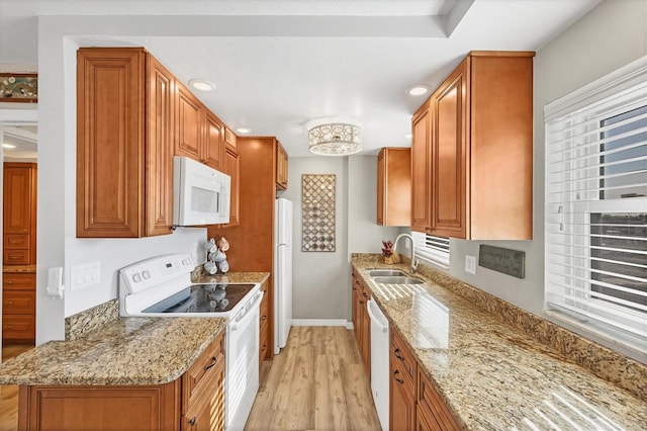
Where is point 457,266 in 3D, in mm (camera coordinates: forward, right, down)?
(2271, 1034, 394)

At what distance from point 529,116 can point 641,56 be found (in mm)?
498

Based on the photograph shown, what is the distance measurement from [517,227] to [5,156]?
504 centimetres

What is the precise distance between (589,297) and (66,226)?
236 cm

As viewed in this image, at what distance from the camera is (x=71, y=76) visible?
1446mm

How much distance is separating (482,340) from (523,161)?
90 centimetres

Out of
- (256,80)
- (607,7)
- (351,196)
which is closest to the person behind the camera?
(607,7)

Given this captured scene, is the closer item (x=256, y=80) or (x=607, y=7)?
(x=607, y=7)

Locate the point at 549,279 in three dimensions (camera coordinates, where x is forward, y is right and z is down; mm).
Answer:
(1361, 1045, 297)

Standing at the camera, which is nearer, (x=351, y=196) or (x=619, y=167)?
(x=619, y=167)

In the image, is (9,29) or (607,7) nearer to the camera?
(607,7)

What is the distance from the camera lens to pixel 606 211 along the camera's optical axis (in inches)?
44.9

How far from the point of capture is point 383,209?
3.59m

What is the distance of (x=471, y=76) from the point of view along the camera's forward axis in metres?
1.49

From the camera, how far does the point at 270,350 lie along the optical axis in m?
3.14

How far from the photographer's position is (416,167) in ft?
7.38

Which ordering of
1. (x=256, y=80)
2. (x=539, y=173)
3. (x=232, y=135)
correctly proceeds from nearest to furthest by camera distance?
1. (x=539, y=173)
2. (x=256, y=80)
3. (x=232, y=135)

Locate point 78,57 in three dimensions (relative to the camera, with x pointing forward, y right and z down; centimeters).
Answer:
(147, -123, -79)

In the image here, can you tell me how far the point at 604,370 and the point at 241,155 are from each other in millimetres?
3068

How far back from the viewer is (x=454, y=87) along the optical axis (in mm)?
1622

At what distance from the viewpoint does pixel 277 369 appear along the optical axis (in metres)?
2.94

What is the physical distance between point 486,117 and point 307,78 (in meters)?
1.00

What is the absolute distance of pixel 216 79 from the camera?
1785 mm
